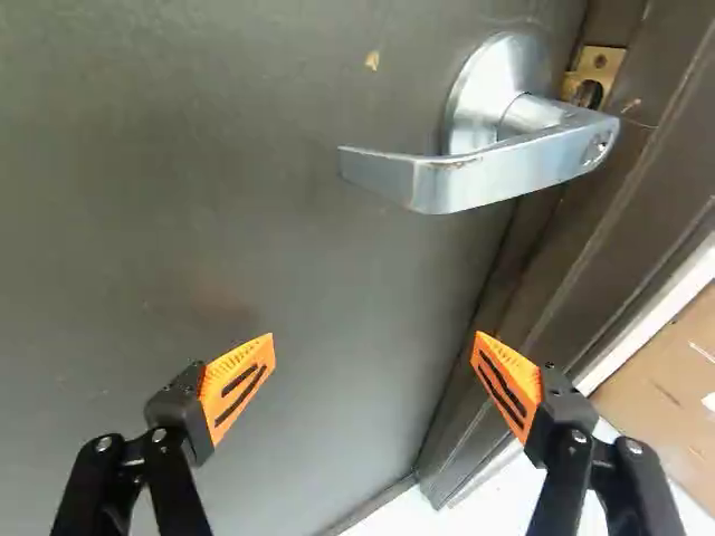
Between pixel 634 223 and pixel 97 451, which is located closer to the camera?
pixel 97 451

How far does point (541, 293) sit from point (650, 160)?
12.8cm

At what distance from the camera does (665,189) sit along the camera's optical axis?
0.161 m

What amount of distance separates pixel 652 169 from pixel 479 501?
0.977 meters

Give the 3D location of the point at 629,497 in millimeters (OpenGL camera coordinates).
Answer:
(92, -77, -89)

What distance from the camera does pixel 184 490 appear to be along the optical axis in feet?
0.280

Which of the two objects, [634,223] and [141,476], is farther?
[634,223]

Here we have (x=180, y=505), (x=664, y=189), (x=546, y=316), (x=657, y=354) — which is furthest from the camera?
(x=657, y=354)

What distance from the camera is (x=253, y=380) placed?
160 mm

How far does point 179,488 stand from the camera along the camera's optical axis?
0.086 metres

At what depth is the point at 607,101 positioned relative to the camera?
16.8cm

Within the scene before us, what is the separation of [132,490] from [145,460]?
23 millimetres

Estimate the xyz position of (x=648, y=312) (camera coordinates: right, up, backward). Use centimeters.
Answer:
(22.1, -2.6, -20.5)

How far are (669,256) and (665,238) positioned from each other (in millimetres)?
13

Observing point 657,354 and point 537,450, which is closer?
point 537,450

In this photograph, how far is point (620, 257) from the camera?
19.4cm

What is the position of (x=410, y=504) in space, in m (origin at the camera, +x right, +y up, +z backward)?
(0.129, -0.669, -0.784)

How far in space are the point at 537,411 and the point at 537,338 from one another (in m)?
0.195

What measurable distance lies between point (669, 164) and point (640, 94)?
0.046m

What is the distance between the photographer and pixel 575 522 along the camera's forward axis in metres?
0.076

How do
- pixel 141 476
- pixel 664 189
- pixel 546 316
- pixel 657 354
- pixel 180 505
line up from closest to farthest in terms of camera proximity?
pixel 180 505
pixel 141 476
pixel 664 189
pixel 546 316
pixel 657 354

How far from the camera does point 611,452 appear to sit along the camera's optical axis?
0.332 ft

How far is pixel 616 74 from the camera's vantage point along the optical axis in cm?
15.9
